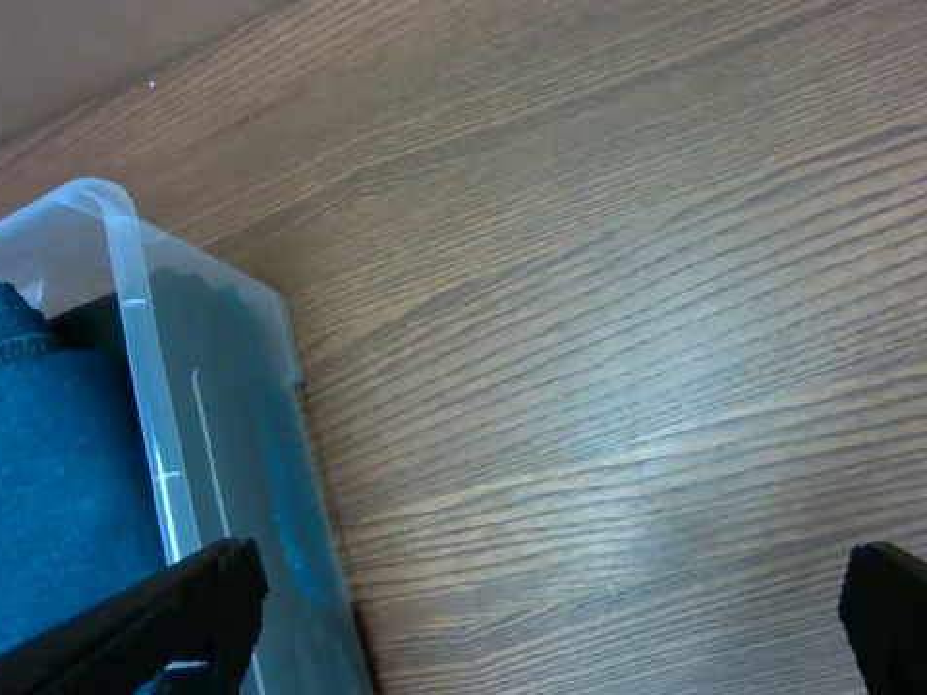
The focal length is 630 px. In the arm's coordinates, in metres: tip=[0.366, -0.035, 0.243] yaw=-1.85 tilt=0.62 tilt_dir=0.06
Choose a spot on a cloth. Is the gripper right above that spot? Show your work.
Cloth: pixel (49, 528)
Going straight down, the gripper lands at: (663, 479)
Offset right in the picture ≈ -0.256 m
Offset up in the picture ≈ -0.020 m
Picture right, in the arm's axes = (cos(yaw), sin(yaw)) = (cos(-1.85), sin(-1.85)) = (-0.276, -0.961)
Picture up, in the arm's axes = (-sin(yaw), cos(yaw)) = (0.961, -0.276)
Move = offset right · picture right + offset up · picture up = -0.256 · (-0.276, -0.961) + (-0.020) · (0.961, -0.276) = (0.051, 0.252) m
Target = tip + move = (0.366, -0.035) + (0.051, 0.252) = (0.417, 0.217) m
Distance to move = √(0.051² + 0.252²) = 0.257 m
Lined up (within 0.02 m)? 0.257 ≥ 0.02, so no
